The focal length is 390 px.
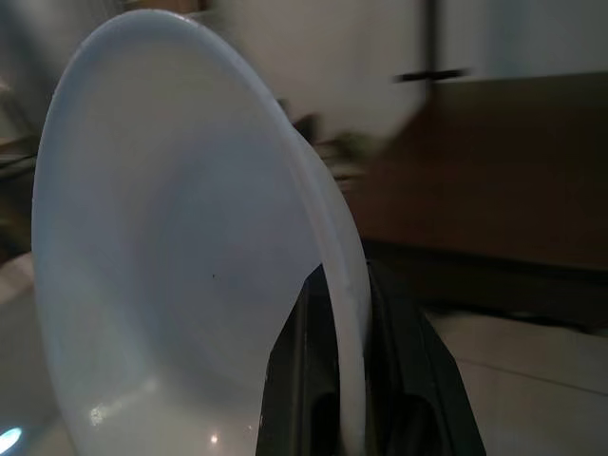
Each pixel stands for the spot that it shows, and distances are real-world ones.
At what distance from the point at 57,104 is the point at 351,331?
126mm

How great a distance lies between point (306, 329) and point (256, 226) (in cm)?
5.9

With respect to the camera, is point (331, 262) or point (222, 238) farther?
point (222, 238)

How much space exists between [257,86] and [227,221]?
7.2cm

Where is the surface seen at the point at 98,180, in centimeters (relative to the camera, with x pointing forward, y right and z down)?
(15.2, -8.1, -1.6)

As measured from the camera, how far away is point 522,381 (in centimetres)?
89.9

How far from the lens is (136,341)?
0.165 metres

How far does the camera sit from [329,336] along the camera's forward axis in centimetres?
7.3

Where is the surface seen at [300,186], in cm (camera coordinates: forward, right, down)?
(6.8, -0.1, -0.6)

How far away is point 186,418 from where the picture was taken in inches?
6.05

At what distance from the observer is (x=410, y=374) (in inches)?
2.54

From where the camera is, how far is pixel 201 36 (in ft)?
0.255

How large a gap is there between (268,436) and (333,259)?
1.18 inches

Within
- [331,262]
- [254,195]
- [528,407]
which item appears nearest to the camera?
[331,262]

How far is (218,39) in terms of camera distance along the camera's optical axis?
0.253 feet

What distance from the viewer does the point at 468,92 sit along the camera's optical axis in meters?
0.912

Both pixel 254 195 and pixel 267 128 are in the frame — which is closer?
pixel 267 128

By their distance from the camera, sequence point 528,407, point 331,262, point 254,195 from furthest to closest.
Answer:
point 528,407 > point 254,195 > point 331,262

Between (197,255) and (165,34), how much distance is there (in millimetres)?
83

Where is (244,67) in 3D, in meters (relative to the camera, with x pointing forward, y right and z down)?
(0.073, -0.011, -0.029)

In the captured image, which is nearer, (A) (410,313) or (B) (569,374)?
(A) (410,313)

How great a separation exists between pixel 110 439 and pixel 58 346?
44mm

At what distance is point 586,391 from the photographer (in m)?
0.862
